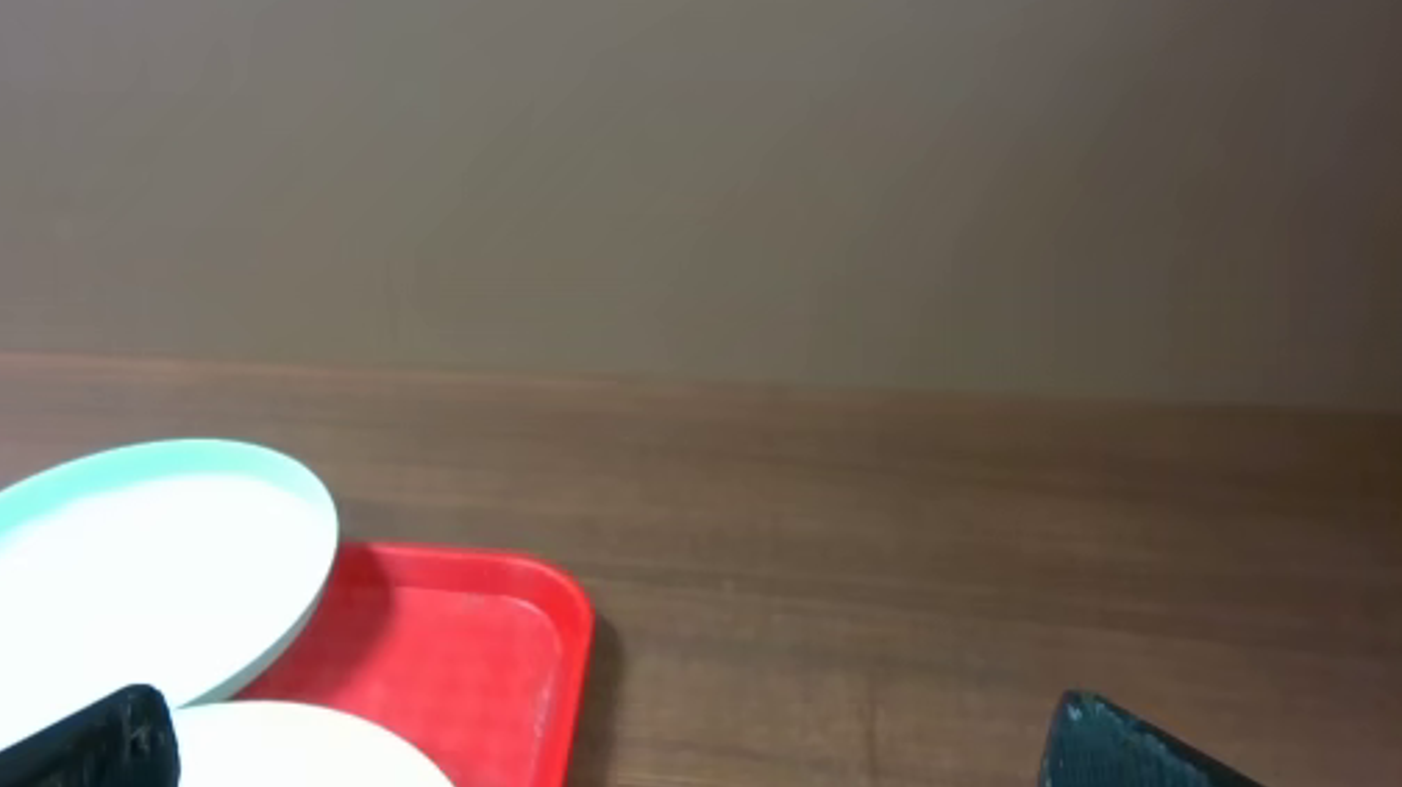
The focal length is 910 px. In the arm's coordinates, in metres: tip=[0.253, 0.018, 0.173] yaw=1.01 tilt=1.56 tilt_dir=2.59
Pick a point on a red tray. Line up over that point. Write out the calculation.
Red tray: pixel (440, 643)
Spot straight below the gripper: below the image
Error right in the image ≈ -0.072 m
Error up in the image ≈ 0.228 m
Image right, in the arm's axes = (cos(yaw), sin(yaw)) = (cos(1.01), sin(1.01)) = (0.532, 0.847)
Image up, in the arm's axes = (-sin(yaw), cos(yaw)) = (-0.847, 0.532)
Move = error right · image right + error up · image up = -0.072 · (0.532, 0.847) + 0.228 · (-0.847, 0.532) = (-0.231, 0.060) m
New position = tip + move = (0.253, 0.018) + (-0.231, 0.060) = (0.022, 0.078) m
Length of the move = √((-0.231)² + 0.060²) = 0.239 m
Lined up before moving (within 0.02 m)? 0.239 ≥ 0.02, so no
